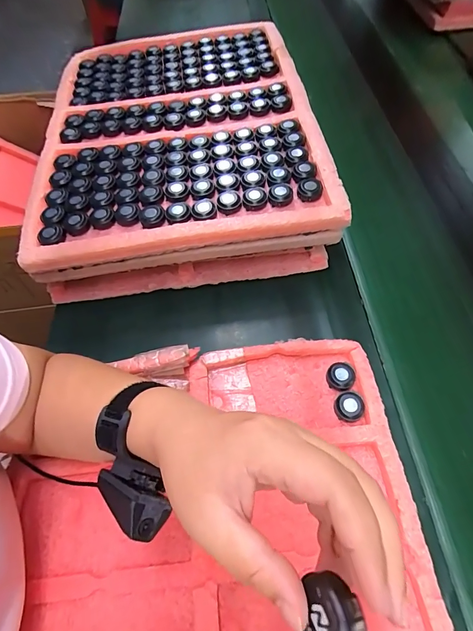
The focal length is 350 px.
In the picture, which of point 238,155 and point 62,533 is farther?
point 238,155

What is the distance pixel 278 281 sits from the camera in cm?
46.8

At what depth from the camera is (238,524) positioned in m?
0.156

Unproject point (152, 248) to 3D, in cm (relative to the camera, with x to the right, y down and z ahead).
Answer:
(-9.5, -7.6, 39.0)

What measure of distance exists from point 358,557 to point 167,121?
0.561 meters

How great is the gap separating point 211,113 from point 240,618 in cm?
59.8

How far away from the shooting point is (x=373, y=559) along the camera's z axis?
0.426ft

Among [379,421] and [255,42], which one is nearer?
[379,421]

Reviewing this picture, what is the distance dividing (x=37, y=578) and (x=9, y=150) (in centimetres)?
98.1

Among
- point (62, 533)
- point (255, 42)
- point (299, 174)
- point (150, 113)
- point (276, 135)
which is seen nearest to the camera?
point (62, 533)

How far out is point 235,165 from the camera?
445 millimetres

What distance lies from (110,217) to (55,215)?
0.071 meters

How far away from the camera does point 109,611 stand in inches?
11.50

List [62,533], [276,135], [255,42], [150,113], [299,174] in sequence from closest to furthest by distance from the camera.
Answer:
1. [62,533]
2. [299,174]
3. [276,135]
4. [150,113]
5. [255,42]

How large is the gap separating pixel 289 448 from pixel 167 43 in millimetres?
781

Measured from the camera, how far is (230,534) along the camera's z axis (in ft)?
0.508

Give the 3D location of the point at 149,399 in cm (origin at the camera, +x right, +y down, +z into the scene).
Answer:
(-6.0, 5.8, 24.0)

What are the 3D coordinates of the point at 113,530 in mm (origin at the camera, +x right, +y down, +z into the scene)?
(-113, 198, 321)

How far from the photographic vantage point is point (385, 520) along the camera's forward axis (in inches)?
5.64

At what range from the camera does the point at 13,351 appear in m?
0.282

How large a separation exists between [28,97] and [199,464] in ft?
3.557

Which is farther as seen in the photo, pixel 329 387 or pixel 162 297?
pixel 162 297

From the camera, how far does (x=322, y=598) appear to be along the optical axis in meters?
0.141
